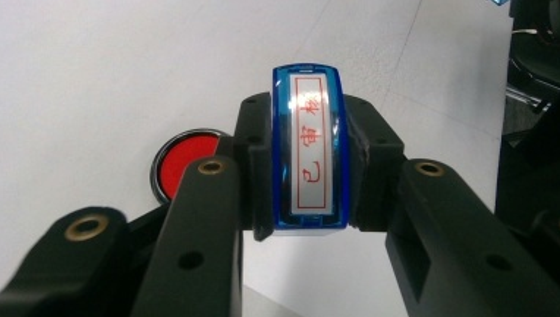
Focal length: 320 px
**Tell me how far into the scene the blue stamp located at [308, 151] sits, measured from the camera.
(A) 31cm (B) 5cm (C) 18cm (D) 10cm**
D

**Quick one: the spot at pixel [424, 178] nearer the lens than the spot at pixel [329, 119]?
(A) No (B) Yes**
B

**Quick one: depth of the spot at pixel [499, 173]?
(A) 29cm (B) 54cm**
A

